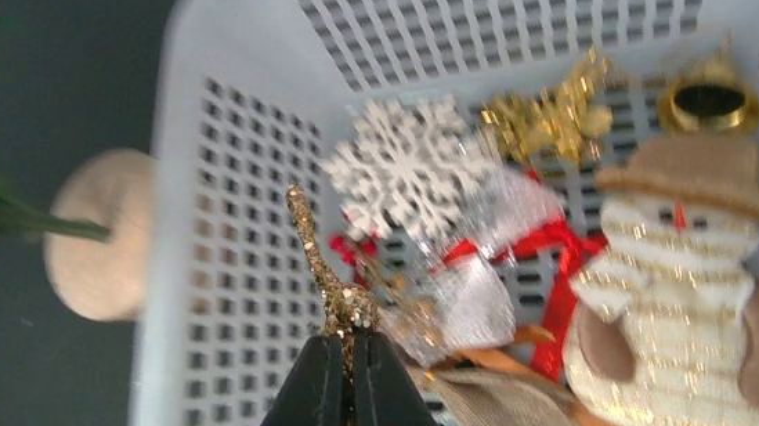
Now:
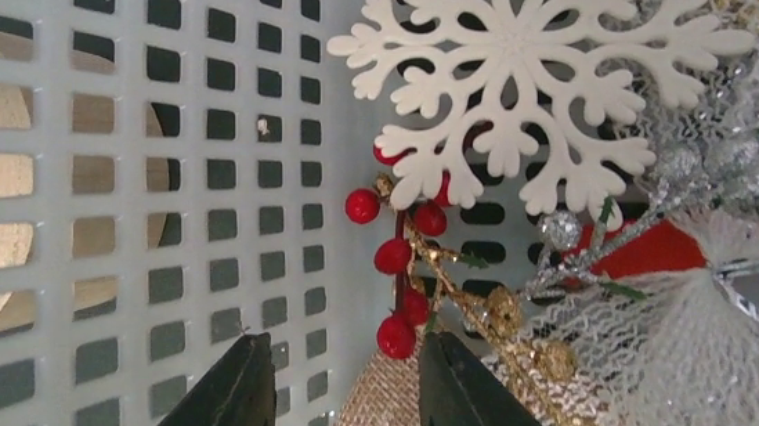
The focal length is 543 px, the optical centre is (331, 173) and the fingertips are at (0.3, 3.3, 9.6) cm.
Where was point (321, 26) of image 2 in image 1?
[318, 158]
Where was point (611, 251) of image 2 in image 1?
[445, 253]
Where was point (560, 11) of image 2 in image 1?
[424, 153]
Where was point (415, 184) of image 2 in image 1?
[362, 230]
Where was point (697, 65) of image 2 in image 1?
[475, 175]
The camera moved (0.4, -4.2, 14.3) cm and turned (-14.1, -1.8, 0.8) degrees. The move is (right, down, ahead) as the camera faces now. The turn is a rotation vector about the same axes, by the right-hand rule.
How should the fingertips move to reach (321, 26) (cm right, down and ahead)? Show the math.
Same point in image 1: (318, 158)
Lens distortion: small
Without the rotation = (318, 158) rotated by (14.1, 1.8, -0.8) degrees = (334, 21)
Disparity in x = 334 - 321 = 13 px
Pixels from centre = 334 - 331 = 3 px
Depth = (focal length * move right - pixels from centre * move ahead) / disparity = (543 * 0.4 - 3 * 14.3) / 13 = (217.2 - 42.9) / 13 = 174.3 / 13 = 13.4 cm
Right of the camera = (x - centre x) * depth / focal length = (321 - 331) * 13.4 / 543 = -0.2 cm
Down from the camera = (y - centre y) * depth / focal length = (26 - 173) * 13.4 / 543 = -3.6 cm
From the fingertips = (right, down, depth) - fingertips = (-0.2, -3.6, 13.4) - (0.3, 3.3, 9.6) = (-0.5, -6.9, 3.8) cm
Between the fingers? no
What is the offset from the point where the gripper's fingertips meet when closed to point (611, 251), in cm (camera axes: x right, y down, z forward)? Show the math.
Same point in image 1: (445, 253)
Lens distortion: small
Without the rotation = (445, 253) rotated by (14.1, 1.8, -0.8) degrees = (463, 117)
Disparity in x = 463 - 611 = -148 px
Pixels from centre = 463 - 331 = 132 px
Depth = (focal length * move right - pixels from centre * move ahead) / disparity = (543 * 0.4 - 132 * 14.3) / (-148) = (217.2 - 1887.6) / (-148) = -1670.4 / (-148) = 11.3 cm
Right of the camera = (x - centre x) * depth / focal length = (611 - 331) * 11.3 / 543 = 5.8 cm
Down from the camera = (y - centre y) * depth / focal length = (251 - 173) * 11.3 / 543 = 1.6 cm
From the fingertips = (right, down, depth) - fingertips = (5.8, 1.6, 11.3) - (0.3, 3.3, 9.6) = (5.5, -1.7, 1.7) cm
Between the fingers? no
